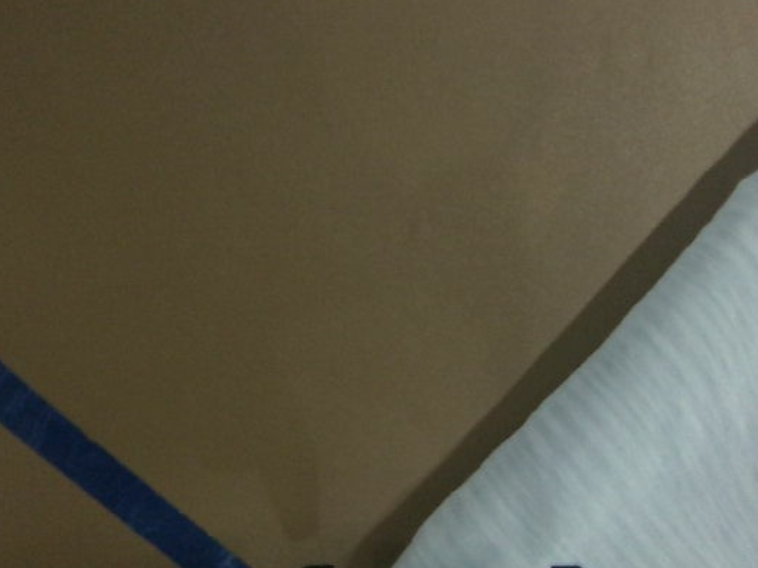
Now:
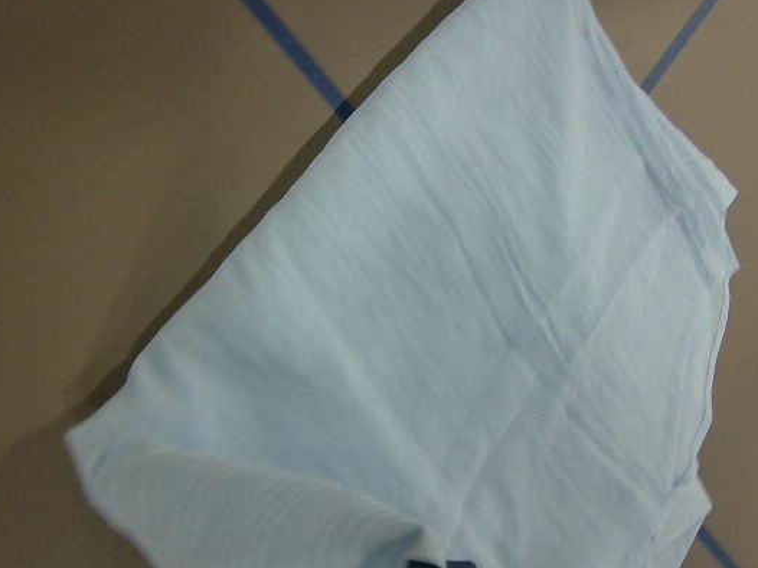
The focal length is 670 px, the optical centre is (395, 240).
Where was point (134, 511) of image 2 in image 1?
out of view
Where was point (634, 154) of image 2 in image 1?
out of view
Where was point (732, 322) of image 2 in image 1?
out of view
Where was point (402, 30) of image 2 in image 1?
out of view
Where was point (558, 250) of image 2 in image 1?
out of view
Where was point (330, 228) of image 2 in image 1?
out of view
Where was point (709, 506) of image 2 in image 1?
out of view
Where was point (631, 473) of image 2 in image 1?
out of view
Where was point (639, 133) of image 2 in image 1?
out of view
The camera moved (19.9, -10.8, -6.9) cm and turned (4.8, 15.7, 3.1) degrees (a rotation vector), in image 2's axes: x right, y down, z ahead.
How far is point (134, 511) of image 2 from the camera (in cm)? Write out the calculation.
Same point in image 1: out of view, so can't triangulate
Depth by eye ≈ 26.8 cm
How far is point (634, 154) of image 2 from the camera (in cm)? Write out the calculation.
Same point in image 1: out of view, so can't triangulate
Depth by eye ≈ 45.9 cm
